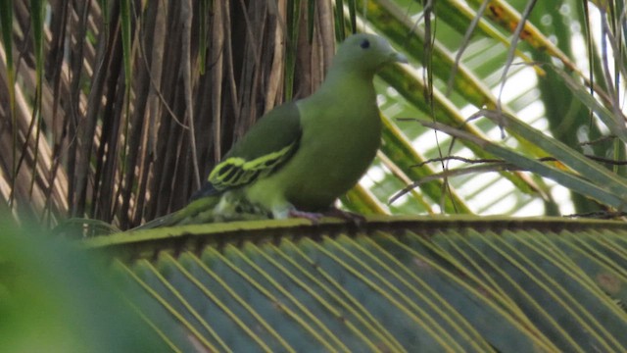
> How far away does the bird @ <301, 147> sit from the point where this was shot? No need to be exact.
1.3 m, roughly.
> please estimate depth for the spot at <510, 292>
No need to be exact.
Its depth is about 1.2 m.
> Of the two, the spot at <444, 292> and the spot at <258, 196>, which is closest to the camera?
That's the spot at <444, 292>.
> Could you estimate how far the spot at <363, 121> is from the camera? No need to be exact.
Roughly 1.3 m.
